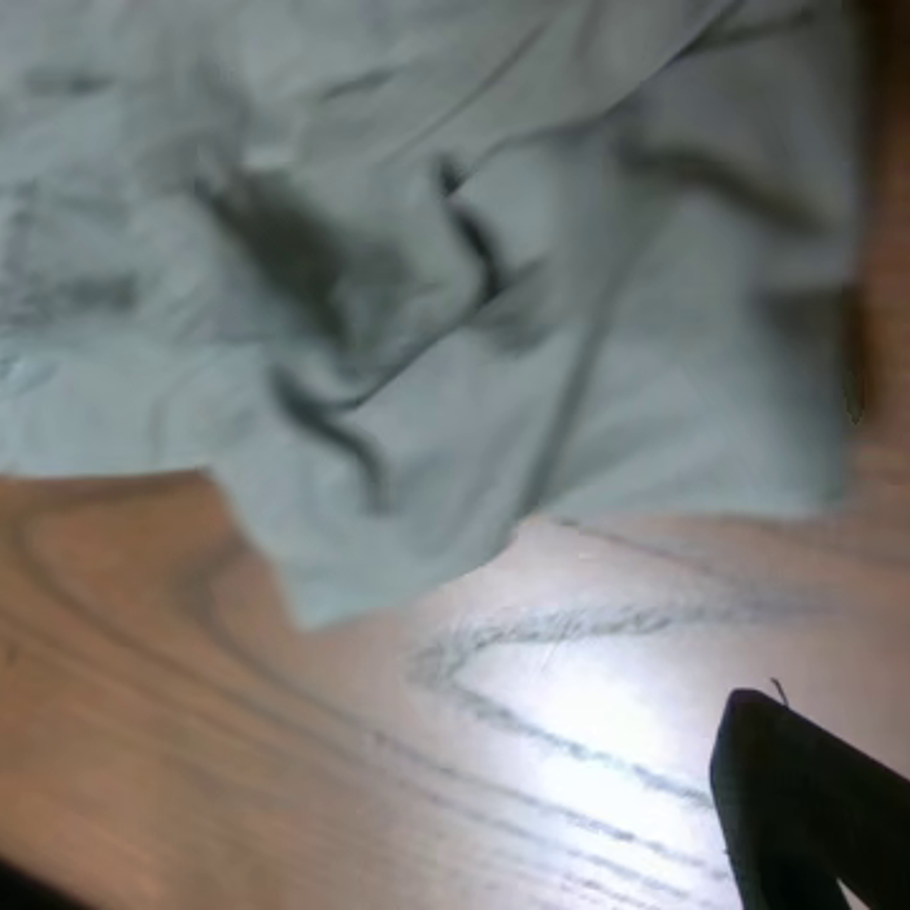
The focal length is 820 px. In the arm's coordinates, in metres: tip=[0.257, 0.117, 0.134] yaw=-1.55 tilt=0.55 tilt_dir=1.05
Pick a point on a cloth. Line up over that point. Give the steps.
Cloth: at (398, 256)
Where the gripper would land: (600, 513)
Error right in the image: about -0.063 m
Error up in the image: about 0.069 m
Image right, in the arm's axes = (cos(yaw), sin(yaw)) = (cos(-1.55), sin(-1.55)) = (0.021, -1.000)
Image up, in the arm's axes = (-sin(yaw), cos(yaw)) = (1.000, 0.021)
Move = error right * image right + error up * image up = -0.063 * (0.021, -1.000) + 0.069 * (1.000, 0.021) = (0.068, 0.064) m
Target = tip + move = (0.257, 0.117) + (0.068, 0.064) = (0.325, 0.181) m
Length of the move = sqrt(0.068^2 + 0.064^2) = 0.093 m
Lined up to begin with (within 0.02 m)? 0.093 >= 0.02, so no
